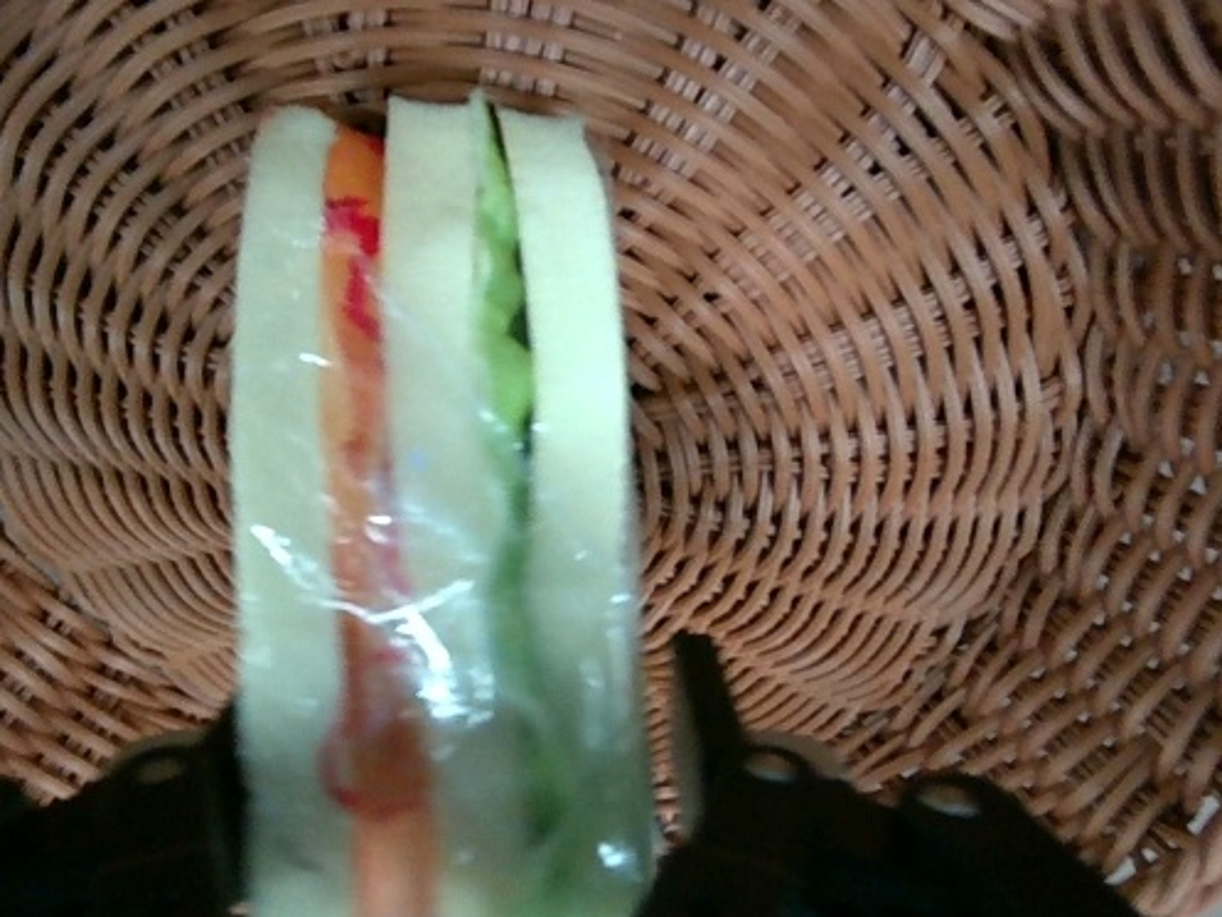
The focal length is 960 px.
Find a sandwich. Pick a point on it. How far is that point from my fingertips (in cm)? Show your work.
Where the fingertips would meet: at (501, 672), depth ≈ 16.3 cm
Sandwich: at (441, 505), depth ≈ 11.9 cm
Ahead = object depth - fingertip depth = 11.9 - 16.3 = -4.4 cm
Right of the fingertips ≈ -0.4 cm
Down from the fingertips ≈ -3.5 cm
Total distance = √(ahead² + right² + down²) = √((-4.4)² + (-0.4)² + (-3.5)²) = 5.6 cm
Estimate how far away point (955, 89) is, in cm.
13.7
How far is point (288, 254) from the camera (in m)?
0.124
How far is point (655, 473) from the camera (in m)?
0.174
